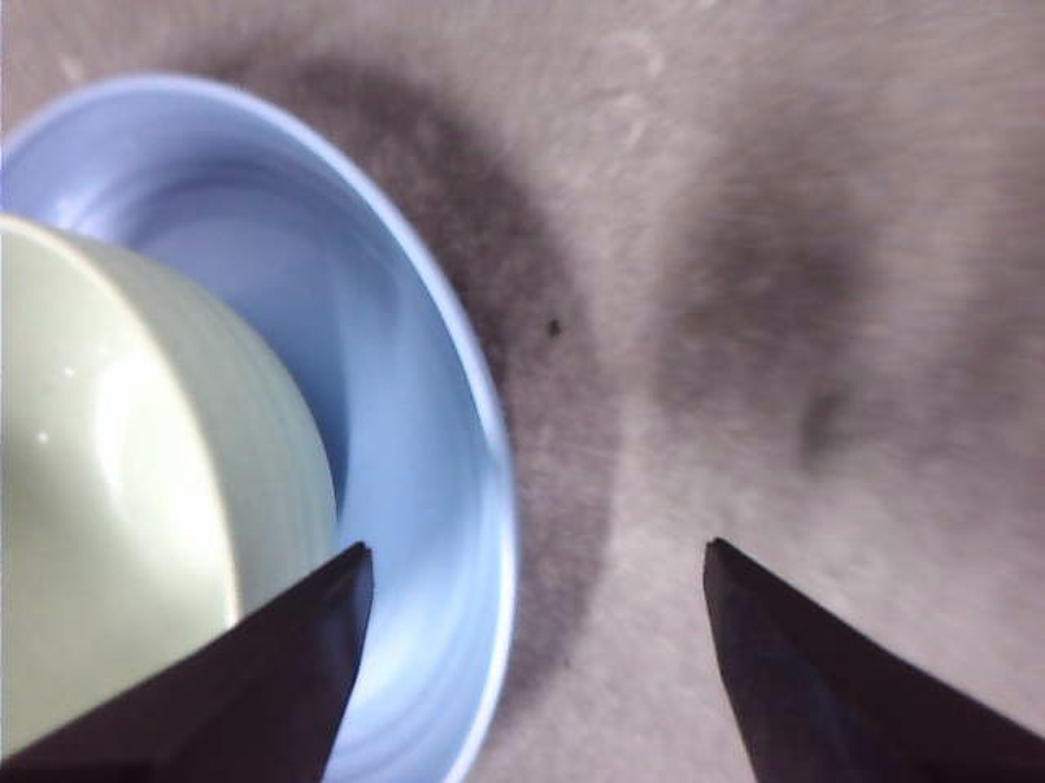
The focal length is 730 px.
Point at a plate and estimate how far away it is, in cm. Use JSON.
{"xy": [409, 374], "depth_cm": 17.3}
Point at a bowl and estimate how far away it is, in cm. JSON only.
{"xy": [131, 490], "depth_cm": 21.2}
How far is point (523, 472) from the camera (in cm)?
16.8
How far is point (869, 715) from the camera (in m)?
0.073
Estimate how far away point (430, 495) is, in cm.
17.6
